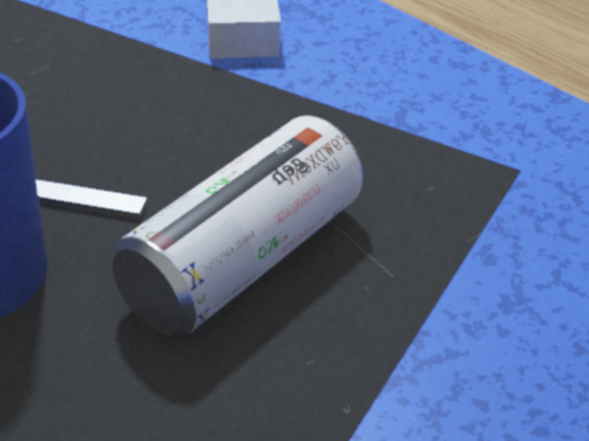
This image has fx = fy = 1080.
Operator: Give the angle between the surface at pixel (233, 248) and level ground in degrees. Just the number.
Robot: 54
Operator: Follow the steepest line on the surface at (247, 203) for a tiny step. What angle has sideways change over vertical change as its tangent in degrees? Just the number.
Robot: 65
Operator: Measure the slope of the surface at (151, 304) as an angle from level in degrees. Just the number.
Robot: 90
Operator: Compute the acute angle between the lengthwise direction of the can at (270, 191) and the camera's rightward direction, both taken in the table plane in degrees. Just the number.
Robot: 51
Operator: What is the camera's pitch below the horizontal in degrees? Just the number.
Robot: 41
